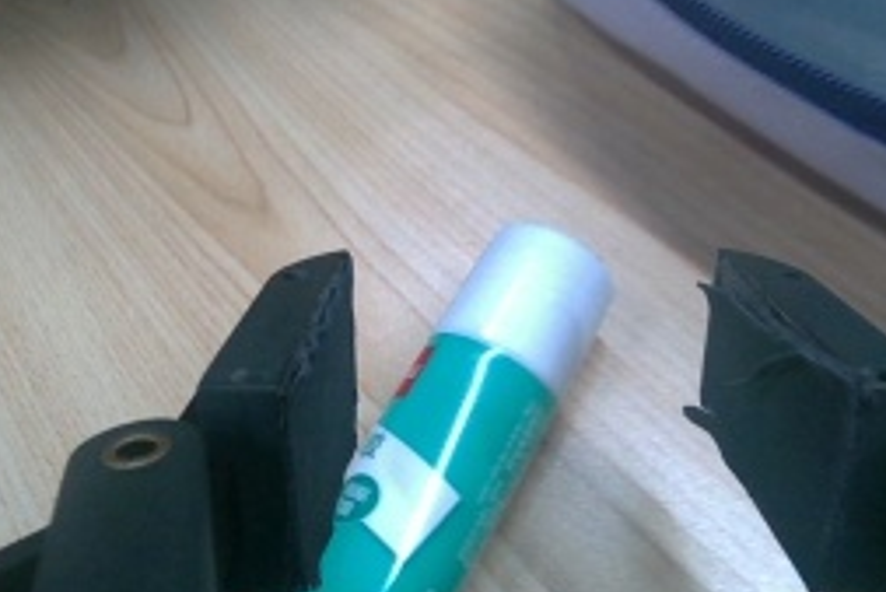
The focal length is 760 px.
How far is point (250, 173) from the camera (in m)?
0.184
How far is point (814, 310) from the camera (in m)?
0.083
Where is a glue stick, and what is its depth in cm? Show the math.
Position in the image: (464, 460)
Edge pixels: (373, 432), (498, 509)
Apparent span = sqrt((498 - 373)^2 + (509 - 432)^2) = 147 px
True span: about 2.4 cm
Distance = focal length * true span / apparent span = 760 * 2.4 / 147 = 12.4 cm
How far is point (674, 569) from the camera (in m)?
0.125
